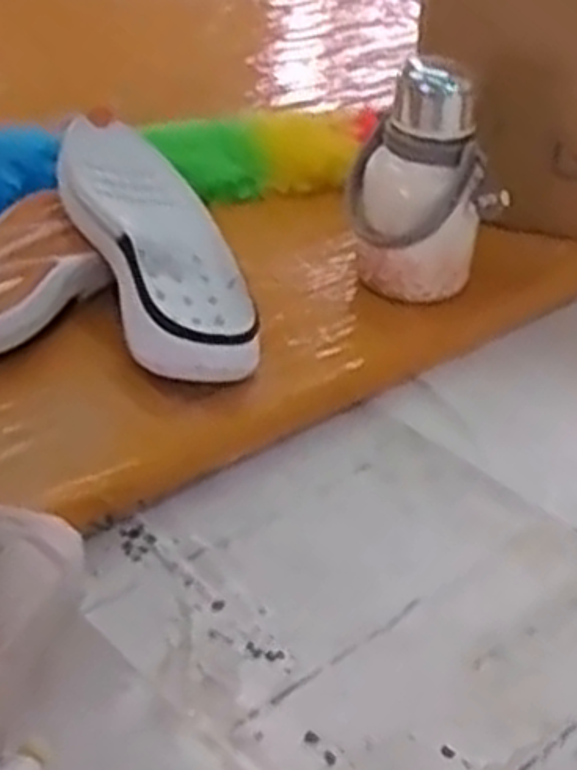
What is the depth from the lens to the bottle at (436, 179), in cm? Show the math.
Opposite edges: (473, 82), (371, 290)
True span across the view ≈ 19.7 cm
Span in pixels = √((473 − 371)² + (290 − 82)²) = 232 px
Focal length ≈ 1140 px
Depth = focal length × true span / span in pixels = 1140 × 19.7 / 232 = 96.8 cm
